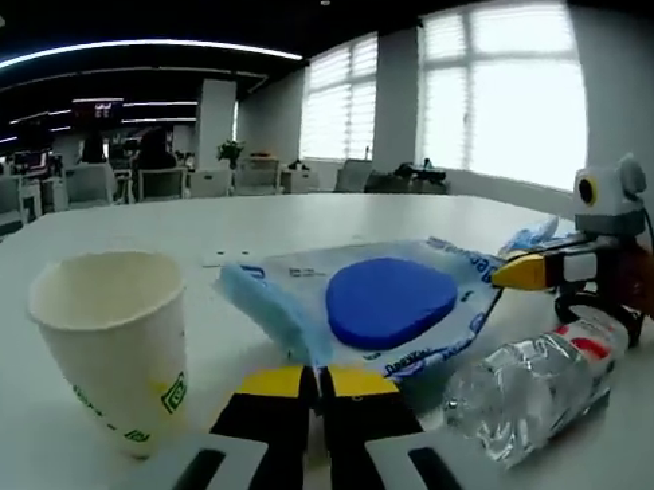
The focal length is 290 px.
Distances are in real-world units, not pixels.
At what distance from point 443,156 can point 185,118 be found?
4.740 m

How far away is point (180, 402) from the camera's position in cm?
9.6

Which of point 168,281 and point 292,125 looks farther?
point 292,125

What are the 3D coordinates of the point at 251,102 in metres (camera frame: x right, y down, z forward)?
(-1.522, -2.873, 5.122)

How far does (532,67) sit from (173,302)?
2688 mm

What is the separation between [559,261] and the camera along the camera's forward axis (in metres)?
0.175

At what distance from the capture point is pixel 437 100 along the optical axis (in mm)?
2399

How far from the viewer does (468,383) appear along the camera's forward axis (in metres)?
0.113

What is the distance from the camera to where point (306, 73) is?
414.9 centimetres

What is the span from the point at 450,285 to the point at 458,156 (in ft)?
8.299

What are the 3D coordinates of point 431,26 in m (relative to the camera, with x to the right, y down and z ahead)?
(1.129, -2.298, 2.200)

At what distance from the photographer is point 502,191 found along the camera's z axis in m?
2.009

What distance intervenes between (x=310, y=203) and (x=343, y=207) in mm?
97

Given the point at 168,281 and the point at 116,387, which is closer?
the point at 116,387

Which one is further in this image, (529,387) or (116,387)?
(529,387)

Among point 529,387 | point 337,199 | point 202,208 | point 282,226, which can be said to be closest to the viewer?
point 529,387

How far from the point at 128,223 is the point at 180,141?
17.261 ft

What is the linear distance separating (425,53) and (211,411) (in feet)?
10.673

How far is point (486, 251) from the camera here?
46.5 cm

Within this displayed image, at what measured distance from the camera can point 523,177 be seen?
1.847m

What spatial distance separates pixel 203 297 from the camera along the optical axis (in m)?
0.255

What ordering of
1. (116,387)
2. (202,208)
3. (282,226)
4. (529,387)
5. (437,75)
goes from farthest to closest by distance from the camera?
1. (437,75)
2. (202,208)
3. (282,226)
4. (529,387)
5. (116,387)

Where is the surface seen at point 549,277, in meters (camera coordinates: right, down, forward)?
(0.181, 0.028, 0.178)
